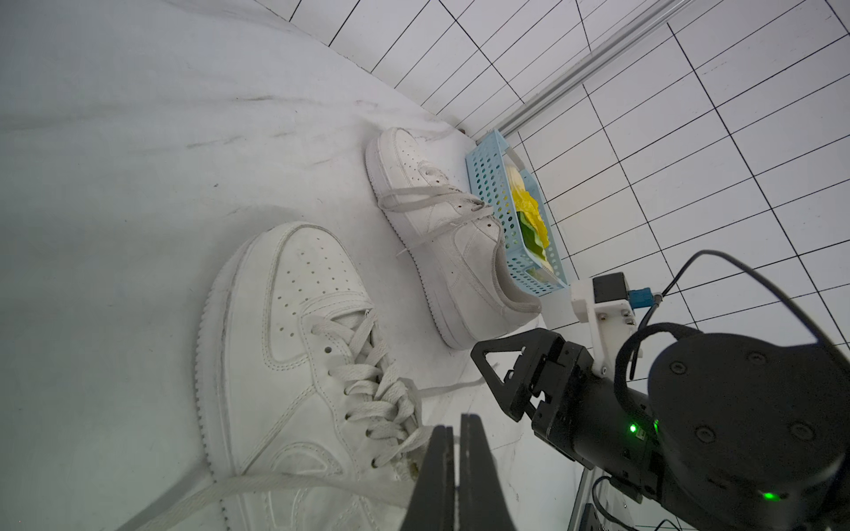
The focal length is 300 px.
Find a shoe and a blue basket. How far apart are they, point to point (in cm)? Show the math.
Shoe: pixel (446, 227), depth ≈ 31.7 cm
Blue basket: pixel (485, 163), depth ≈ 56.9 cm
Gap in the image plane ≈ 16.7 cm
Depth gap = 56.9 - 31.7 = 25.2 cm
Distance = sqrt(gap in the image plane^2 + depth gap^2) = sqrt(16.7^2 + 25.2^2) = 30.2 cm
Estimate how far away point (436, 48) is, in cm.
47.5
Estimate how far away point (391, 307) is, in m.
0.319
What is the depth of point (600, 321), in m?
0.224
